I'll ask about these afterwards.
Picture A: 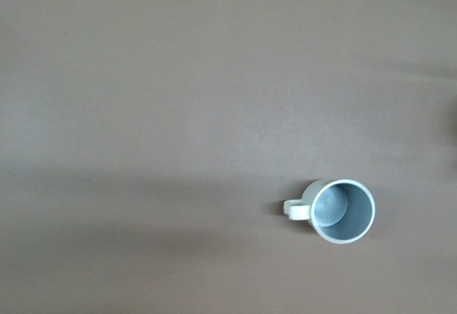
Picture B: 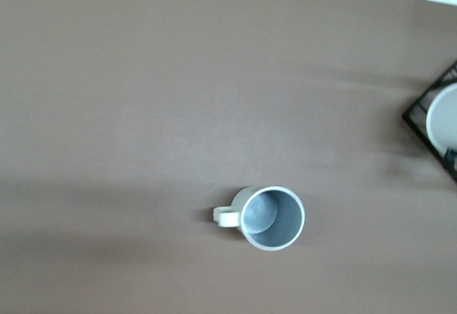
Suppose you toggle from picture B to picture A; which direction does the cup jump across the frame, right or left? right
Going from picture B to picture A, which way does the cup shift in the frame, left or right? right
